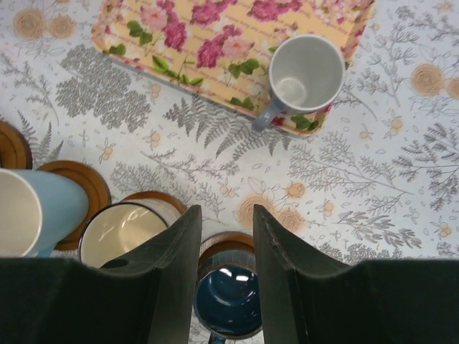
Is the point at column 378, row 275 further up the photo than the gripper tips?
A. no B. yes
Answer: A
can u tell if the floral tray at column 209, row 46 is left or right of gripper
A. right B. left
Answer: B
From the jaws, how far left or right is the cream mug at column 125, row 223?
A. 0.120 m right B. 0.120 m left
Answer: B
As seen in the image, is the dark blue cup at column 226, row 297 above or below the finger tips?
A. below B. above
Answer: A
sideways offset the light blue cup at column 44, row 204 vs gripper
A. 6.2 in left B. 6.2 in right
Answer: A
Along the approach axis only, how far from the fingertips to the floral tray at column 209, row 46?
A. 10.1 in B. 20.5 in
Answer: A
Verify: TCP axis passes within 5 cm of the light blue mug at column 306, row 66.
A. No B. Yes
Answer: A
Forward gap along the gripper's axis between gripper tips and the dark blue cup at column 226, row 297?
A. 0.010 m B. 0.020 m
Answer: B
